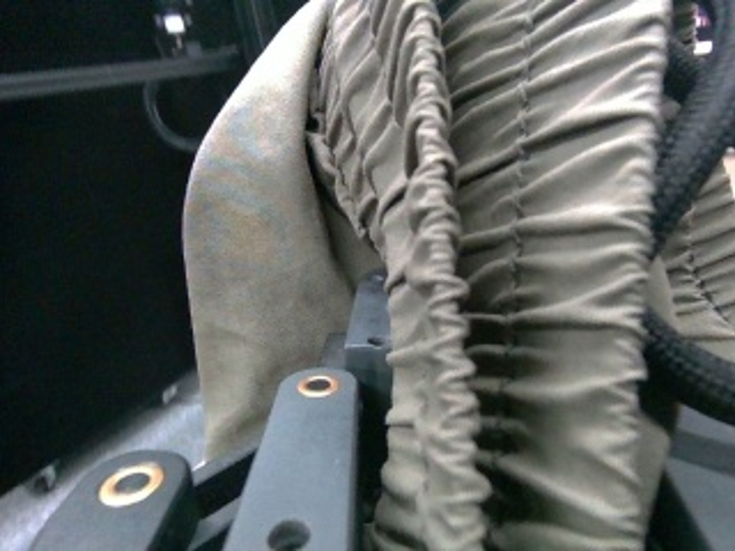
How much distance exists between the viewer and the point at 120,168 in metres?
1.325

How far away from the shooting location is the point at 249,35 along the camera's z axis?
1375 millimetres

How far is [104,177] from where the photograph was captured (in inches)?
51.16

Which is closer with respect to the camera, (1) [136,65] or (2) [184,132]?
(1) [136,65]

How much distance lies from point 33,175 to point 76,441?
742 mm

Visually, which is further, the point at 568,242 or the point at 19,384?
the point at 19,384

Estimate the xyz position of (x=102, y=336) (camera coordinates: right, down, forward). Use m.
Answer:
(-0.717, 0.166, 1.424)

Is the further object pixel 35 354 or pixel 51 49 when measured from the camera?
pixel 35 354

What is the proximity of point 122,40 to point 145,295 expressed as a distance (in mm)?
667

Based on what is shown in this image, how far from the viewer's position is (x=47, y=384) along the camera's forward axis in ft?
4.429

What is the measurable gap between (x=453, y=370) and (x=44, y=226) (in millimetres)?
1396

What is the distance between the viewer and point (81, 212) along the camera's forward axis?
1282 millimetres

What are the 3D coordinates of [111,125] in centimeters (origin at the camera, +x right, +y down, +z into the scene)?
(-62.1, -36.8, 127.4)

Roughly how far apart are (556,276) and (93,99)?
1399 millimetres

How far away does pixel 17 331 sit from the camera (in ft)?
4.117

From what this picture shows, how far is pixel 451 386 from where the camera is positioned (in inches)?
2.45

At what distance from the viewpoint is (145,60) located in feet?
4.113

